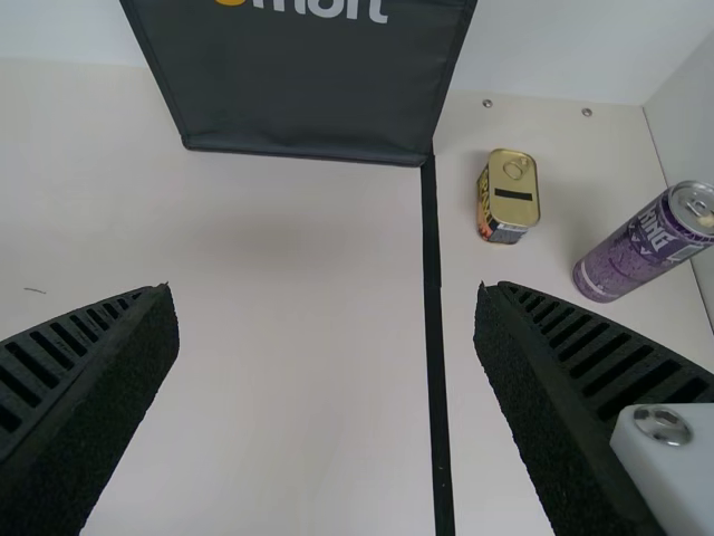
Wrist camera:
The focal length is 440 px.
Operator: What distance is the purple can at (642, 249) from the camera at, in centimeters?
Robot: About 39.2 cm from the camera.
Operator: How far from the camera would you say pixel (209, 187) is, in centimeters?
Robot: 50.8 cm.
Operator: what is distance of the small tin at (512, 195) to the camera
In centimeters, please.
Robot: 47.9 cm from the camera.
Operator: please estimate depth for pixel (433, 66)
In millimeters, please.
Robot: 415 mm, roughly.
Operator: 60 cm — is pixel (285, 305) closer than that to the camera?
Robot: yes
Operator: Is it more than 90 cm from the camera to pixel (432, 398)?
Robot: no
